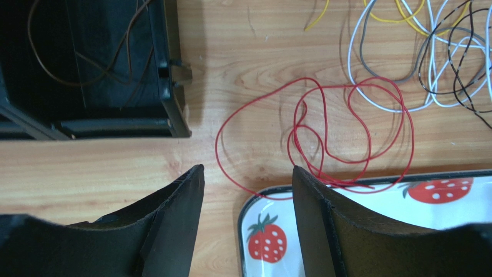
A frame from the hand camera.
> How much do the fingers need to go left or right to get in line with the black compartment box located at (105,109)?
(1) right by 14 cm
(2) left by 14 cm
2
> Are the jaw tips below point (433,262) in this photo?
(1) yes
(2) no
2
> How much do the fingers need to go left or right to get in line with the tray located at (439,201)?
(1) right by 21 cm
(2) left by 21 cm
1
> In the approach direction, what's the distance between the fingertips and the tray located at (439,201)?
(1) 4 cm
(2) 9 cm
1
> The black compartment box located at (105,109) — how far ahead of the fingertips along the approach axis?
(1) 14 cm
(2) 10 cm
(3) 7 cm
2
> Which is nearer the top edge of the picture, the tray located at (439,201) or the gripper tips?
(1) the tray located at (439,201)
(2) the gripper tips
2
